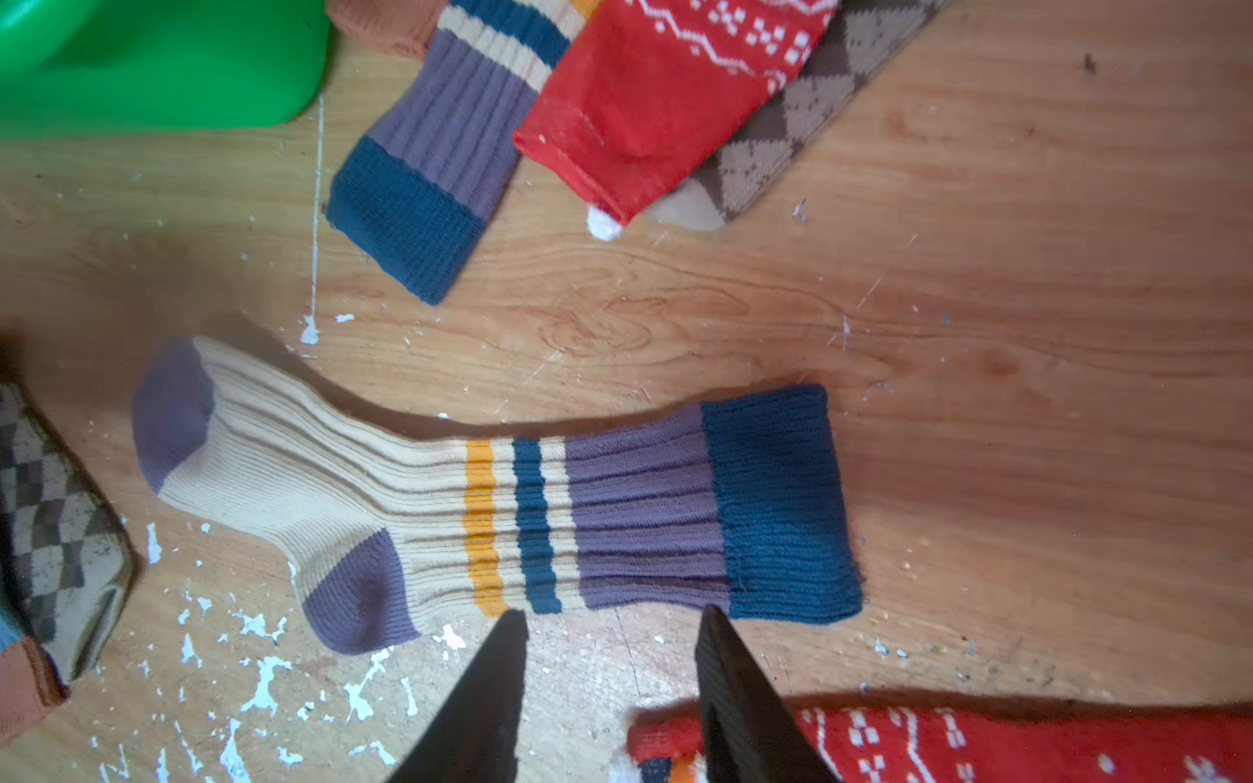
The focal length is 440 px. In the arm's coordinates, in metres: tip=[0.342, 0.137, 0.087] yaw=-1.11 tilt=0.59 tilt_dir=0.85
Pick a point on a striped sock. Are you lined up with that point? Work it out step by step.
Striped sock: at (689, 509)
Spot straight below the gripper: (662, 545)
Error right in the picture ≈ 0.010 m
Error up in the picture ≈ 0.013 m
Picture right, in the arm's axes = (cos(yaw), sin(yaw)) = (cos(-1.11), sin(-1.11)) = (0.445, -0.896)
Picture up, in the arm's axes = (-sin(yaw), cos(yaw)) = (0.896, 0.445)
Move = error right × picture right + error up × picture up = 0.010 × (0.445, -0.896) + 0.013 × (0.896, 0.445) = (0.016, -0.003) m
Goal = tip + move = (0.342, 0.137) + (0.016, -0.003) = (0.358, 0.134) m
Distance to move = √(0.016² + (-0.003)²) = 0.016 m
Lined up (within 0.02 m)? 0.016 < 0.02, so yes
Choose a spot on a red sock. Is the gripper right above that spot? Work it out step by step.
Red sock: at (667, 72)
Spot straight below the gripper: (662, 545)
Error right in the picture ≈ 0.004 m
Error up in the picture ≈ 0.162 m
Picture right, in the arm's axes = (cos(yaw), sin(yaw)) = (cos(-1.11), sin(-1.11)) = (0.445, -0.896)
Picture up, in the arm's axes = (-sin(yaw), cos(yaw)) = (0.896, 0.445)
Move = error right × picture right + error up × picture up = 0.004 × (0.445, -0.896) + 0.162 × (0.896, 0.445) = (0.147, 0.069) m
Goal = tip + move = (0.342, 0.137) + (0.147, 0.069) = (0.489, 0.206) m
Distance to move = √(0.147² + 0.069²) = 0.162 m
Lined up (within 0.02 m)? 0.162 ≥ 0.02, so no
